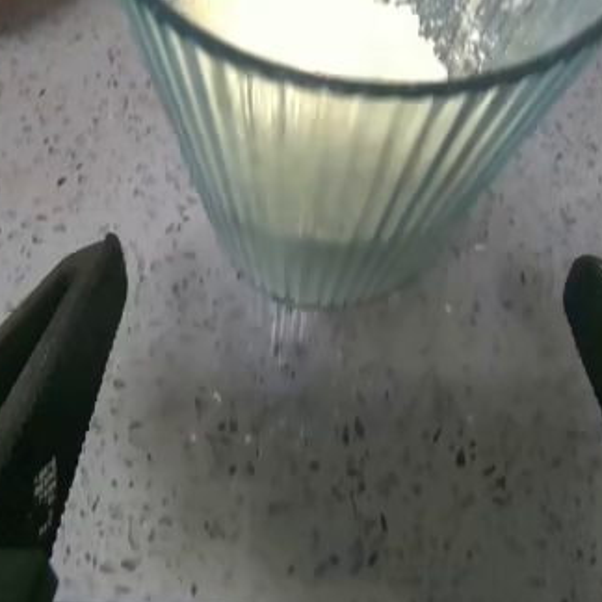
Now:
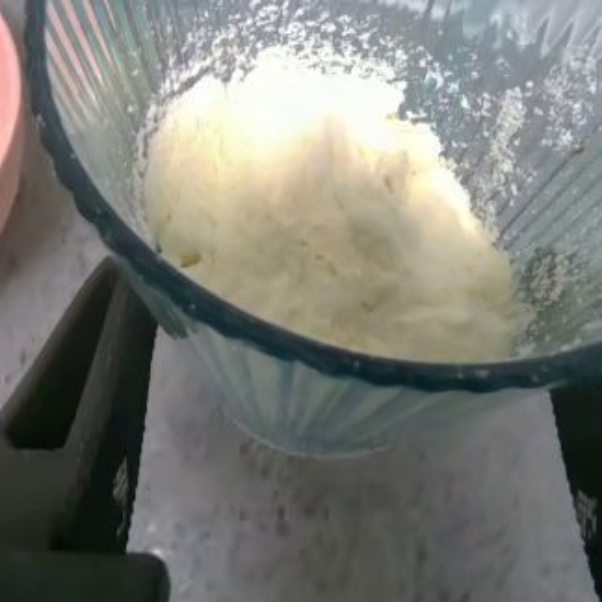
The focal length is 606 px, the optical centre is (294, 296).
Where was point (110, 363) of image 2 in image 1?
on the gripper
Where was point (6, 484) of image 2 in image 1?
on the gripper
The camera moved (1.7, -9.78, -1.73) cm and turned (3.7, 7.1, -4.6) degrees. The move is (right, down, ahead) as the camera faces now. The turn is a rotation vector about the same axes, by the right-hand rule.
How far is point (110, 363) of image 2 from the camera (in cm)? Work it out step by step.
Match in image 1: it moves with the camera, so can't triangulate
Depth by eye ≈ 9.0 cm
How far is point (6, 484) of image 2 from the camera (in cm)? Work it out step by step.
Match in image 1: it moves with the camera, so can't triangulate
Depth by eye ≈ 7.2 cm
